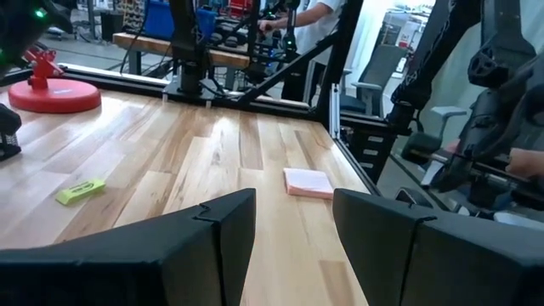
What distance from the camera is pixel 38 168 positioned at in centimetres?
36.2

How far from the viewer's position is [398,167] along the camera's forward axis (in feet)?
8.908

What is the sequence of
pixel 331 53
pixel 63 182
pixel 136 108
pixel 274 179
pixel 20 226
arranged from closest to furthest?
pixel 20 226
pixel 63 182
pixel 274 179
pixel 136 108
pixel 331 53

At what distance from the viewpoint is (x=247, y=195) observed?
9.4 cm

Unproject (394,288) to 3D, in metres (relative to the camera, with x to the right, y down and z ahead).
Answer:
(0.031, 0.034, 0.069)

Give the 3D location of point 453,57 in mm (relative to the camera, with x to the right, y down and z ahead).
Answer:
(1715, -937, 2602)

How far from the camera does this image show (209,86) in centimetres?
76.0

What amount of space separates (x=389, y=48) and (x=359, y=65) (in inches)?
31.81

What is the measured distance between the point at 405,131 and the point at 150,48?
4.737 ft

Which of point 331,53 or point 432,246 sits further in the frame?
point 331,53

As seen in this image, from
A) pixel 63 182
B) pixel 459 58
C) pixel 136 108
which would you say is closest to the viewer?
pixel 63 182

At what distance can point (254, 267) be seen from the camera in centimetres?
29.1

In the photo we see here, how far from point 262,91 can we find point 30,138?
19.21 inches

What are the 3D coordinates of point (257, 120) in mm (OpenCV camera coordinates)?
(-40, -89, 700)

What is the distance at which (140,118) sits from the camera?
0.570 meters

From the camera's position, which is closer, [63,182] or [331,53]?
[63,182]

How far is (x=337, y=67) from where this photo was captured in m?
0.717

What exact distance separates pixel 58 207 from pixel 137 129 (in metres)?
0.240

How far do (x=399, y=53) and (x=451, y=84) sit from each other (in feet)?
1.927

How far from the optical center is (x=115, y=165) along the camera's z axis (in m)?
0.405

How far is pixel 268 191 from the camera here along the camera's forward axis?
0.422m

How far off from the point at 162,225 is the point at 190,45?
2.243 feet

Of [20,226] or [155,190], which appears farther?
[155,190]
